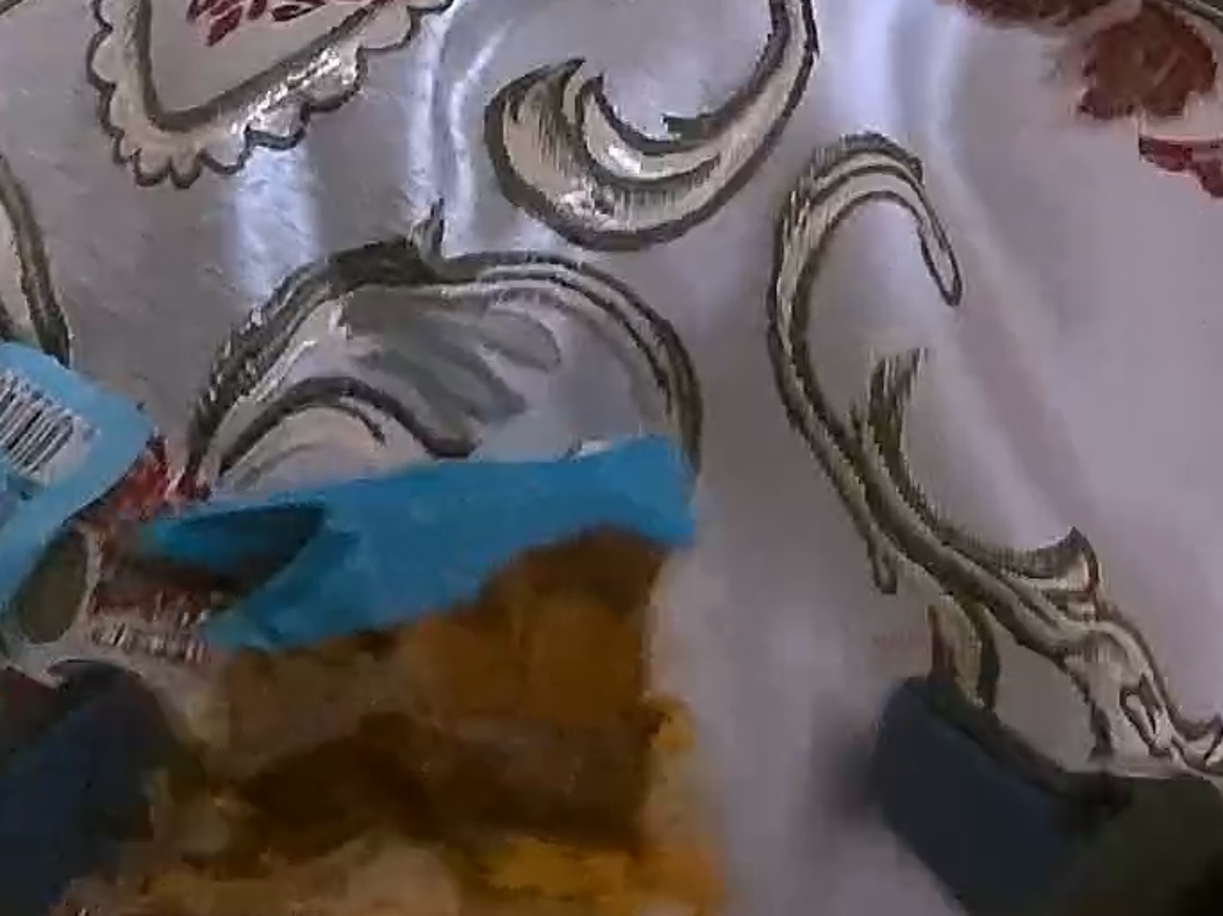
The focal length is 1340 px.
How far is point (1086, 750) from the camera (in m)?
0.147
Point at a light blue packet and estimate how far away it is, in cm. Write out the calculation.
Position in the image: (363, 554)
Endpoints: (228, 579), (689, 497)
Size in pixels = sqrt((689 - 228)^2 + (579 - 497)^2) = 468 px
Physical size ≈ 5.7 cm
Depth = focal length * physical size / size in pixels = 1340 * 5.7 / 468 = 16.3 cm
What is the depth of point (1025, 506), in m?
0.159
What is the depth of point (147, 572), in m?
0.161
